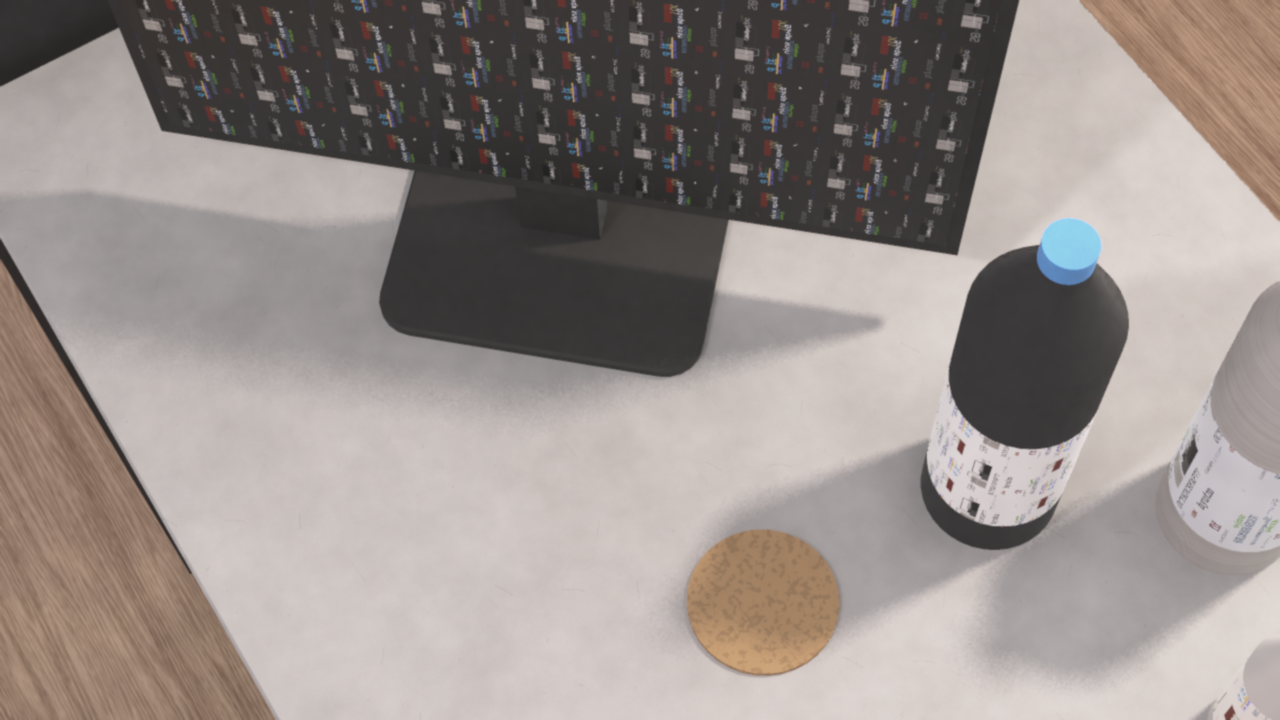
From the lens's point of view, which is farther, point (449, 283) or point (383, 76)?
point (449, 283)

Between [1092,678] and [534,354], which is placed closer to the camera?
[1092,678]

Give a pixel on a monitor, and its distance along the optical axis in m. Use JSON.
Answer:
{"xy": [592, 133], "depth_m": 1.257}

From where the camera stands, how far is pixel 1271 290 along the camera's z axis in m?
1.107

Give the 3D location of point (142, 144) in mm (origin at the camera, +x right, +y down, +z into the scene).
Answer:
(-350, -151, 1447)

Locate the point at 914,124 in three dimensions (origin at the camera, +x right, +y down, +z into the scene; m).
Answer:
(0.158, -0.135, 1.182)

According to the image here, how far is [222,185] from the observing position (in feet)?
4.693

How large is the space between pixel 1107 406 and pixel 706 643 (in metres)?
0.309

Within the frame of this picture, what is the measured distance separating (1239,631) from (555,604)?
16.68 inches

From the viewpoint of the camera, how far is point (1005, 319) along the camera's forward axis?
1082mm

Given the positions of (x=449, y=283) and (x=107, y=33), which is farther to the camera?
(x=107, y=33)

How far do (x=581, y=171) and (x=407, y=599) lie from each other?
290 millimetres

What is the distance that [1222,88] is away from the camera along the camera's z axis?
2.564 metres

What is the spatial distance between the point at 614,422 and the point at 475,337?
109 mm

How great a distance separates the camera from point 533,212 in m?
1.378

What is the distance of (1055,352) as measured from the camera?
1.077m

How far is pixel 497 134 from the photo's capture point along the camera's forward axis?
127.9 cm

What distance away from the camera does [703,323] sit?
53.69 inches
